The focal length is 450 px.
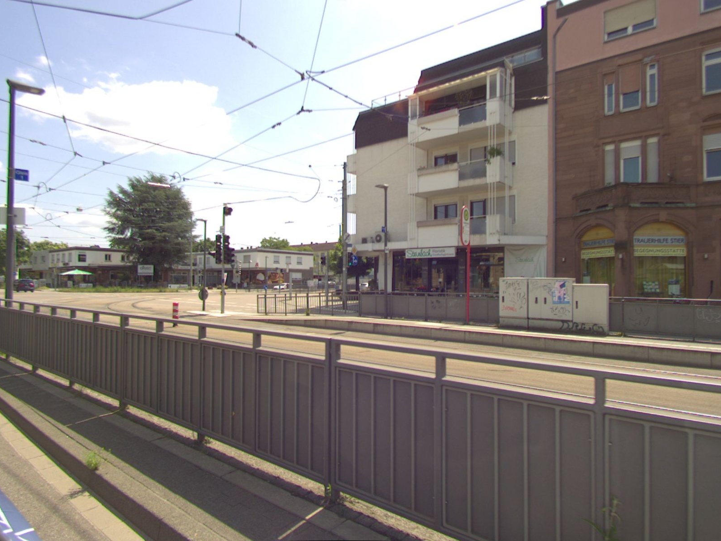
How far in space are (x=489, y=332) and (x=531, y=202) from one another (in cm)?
1357

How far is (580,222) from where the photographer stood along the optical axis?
2102cm

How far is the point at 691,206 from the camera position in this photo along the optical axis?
61.0 ft

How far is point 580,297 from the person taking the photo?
11.9 m

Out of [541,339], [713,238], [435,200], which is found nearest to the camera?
[541,339]

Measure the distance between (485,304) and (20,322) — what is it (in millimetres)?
11480

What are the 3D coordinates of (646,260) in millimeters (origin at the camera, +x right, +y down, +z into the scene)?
(12015, -412, 19346)

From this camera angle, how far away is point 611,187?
1943 cm

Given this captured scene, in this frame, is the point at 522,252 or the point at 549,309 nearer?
the point at 549,309

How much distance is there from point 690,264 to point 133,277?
70.0 metres

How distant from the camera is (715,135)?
60.5 feet

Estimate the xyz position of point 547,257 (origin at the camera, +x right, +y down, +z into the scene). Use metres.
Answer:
(9.06, -0.63, 22.19)

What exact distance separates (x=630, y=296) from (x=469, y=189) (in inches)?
557

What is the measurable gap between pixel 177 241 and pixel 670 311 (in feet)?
245

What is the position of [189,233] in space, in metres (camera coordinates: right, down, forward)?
(-29.21, -6.17, 75.87)

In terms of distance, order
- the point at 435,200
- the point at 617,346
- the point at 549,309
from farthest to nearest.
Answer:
1. the point at 435,200
2. the point at 549,309
3. the point at 617,346

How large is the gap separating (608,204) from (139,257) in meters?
69.3

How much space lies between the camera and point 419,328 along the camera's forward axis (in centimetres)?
1189

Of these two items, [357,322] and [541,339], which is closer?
[541,339]

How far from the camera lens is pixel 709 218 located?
18337mm

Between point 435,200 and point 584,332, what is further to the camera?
point 435,200

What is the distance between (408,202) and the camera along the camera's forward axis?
979 inches

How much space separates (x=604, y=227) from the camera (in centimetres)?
1999
